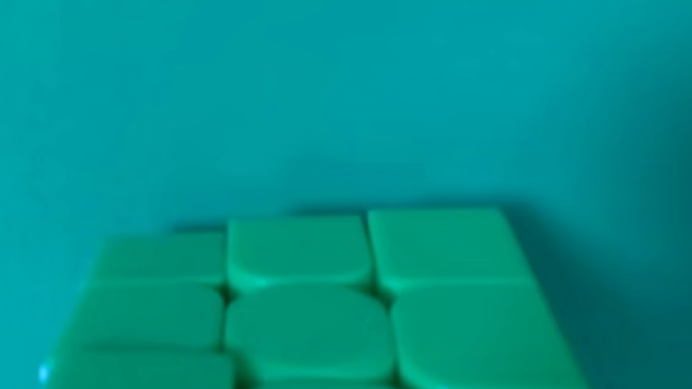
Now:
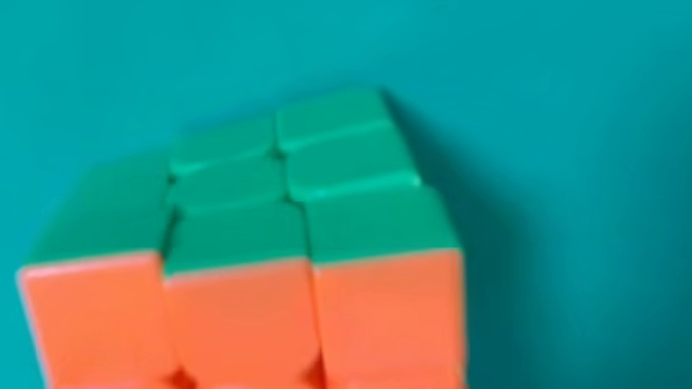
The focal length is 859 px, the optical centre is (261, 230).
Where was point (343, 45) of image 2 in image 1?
[382, 67]
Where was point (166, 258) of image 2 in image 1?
moved
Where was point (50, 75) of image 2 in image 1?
[23, 86]
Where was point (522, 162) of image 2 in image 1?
[585, 212]
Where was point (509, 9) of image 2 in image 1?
[587, 33]
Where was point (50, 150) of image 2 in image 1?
[21, 175]
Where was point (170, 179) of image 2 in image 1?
moved
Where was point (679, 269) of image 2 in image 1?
out of view
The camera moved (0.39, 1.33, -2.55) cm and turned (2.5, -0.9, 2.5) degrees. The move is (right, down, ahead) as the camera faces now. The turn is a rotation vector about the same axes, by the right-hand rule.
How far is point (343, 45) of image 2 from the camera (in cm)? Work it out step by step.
In image 1: (382, 67)
Lens distortion: small
Without the rotation = (382, 67) rotated by (-2.5, 0.9, -2.5) degrees = (388, 100)
Shift in y = 100 − 45 = 55 px
Pixels from centre = 100 − 230 = -130 px
Depth = (focal length × move down − pixels from centre × move ahead) ÷ shift = (859 × 1.33 − (-130) × (-2.55)) ÷ 55 = (1142.47 − 331.5) ÷ 55 = 810.97 ÷ 55 = 14.7 cm
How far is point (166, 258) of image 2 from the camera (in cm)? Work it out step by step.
In image 1: it moved, so can't triangulate
Estimated depth ≈ 10.8 cm
